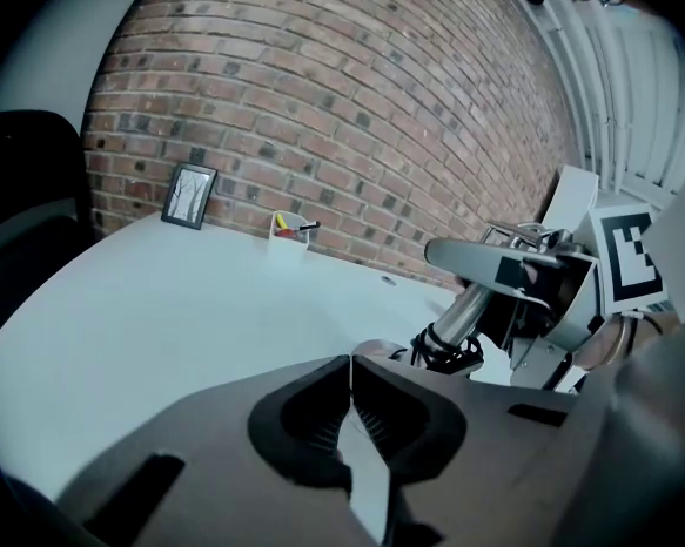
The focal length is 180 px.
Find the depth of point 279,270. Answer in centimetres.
around 38 centimetres
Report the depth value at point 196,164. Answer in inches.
around 13 inches
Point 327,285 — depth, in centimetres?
around 40 centimetres
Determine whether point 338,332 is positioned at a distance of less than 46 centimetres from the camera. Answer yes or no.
yes
